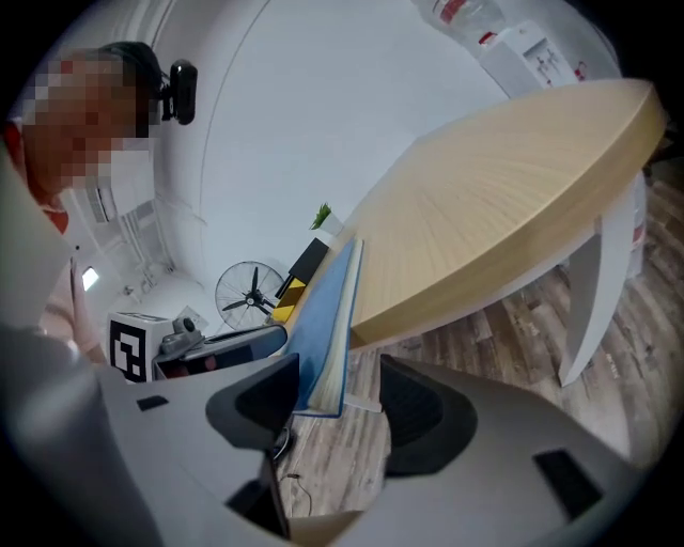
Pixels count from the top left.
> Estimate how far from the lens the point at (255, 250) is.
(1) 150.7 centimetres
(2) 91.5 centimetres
1
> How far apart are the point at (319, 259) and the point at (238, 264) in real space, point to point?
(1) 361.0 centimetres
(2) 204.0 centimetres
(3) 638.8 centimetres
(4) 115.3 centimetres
4
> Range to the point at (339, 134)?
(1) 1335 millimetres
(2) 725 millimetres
2
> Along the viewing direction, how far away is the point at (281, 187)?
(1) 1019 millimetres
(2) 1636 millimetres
1
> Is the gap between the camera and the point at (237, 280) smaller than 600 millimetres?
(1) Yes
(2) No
2
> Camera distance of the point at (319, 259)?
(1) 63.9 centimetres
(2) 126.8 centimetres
1
